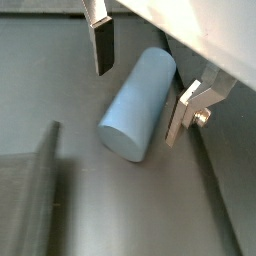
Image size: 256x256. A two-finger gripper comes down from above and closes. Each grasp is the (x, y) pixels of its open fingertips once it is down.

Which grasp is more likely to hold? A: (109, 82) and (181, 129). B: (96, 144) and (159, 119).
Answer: A

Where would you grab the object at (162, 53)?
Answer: [[116, 90], [172, 118]]

